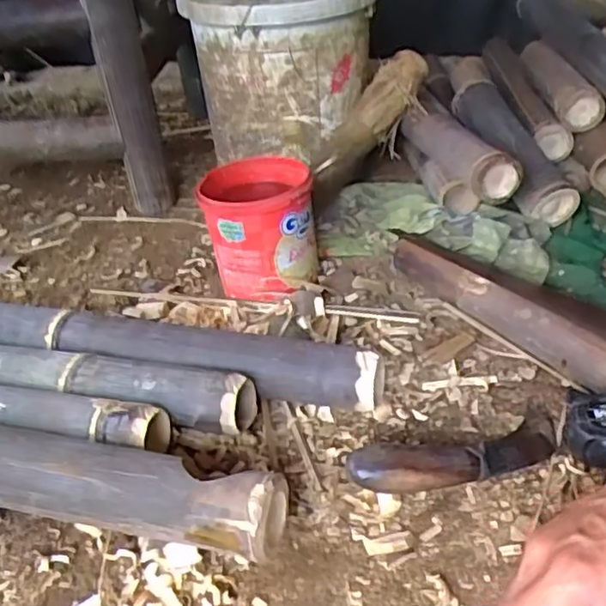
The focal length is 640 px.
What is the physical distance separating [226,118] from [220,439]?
54.3cm

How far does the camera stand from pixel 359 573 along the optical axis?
521mm

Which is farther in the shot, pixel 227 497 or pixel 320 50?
pixel 320 50

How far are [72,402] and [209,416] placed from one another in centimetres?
12.9

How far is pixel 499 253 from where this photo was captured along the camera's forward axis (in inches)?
33.45

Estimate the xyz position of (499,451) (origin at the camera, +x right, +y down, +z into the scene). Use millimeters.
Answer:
(184, 139, 599)

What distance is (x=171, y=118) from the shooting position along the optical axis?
53.95 inches

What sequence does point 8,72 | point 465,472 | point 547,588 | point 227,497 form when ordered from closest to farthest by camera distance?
point 547,588 < point 227,497 < point 465,472 < point 8,72

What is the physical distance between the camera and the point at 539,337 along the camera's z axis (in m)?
0.702

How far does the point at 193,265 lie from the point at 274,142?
23.3 cm

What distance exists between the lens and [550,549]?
12.20 inches

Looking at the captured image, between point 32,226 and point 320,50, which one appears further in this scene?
point 32,226

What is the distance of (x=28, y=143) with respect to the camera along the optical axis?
0.986m

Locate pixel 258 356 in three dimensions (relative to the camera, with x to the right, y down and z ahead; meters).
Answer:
(-0.045, 0.054, 0.645)

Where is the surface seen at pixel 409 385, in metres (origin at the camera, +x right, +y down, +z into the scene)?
(0.114, 0.089, 0.690)

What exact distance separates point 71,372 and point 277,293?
26.0 cm

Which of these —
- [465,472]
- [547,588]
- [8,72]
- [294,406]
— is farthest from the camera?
[8,72]

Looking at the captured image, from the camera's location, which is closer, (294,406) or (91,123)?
(294,406)

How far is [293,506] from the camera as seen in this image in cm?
57.0

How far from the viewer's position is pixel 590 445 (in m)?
0.573

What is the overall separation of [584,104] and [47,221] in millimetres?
863

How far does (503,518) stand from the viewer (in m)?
0.553

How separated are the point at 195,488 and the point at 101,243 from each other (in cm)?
60.0
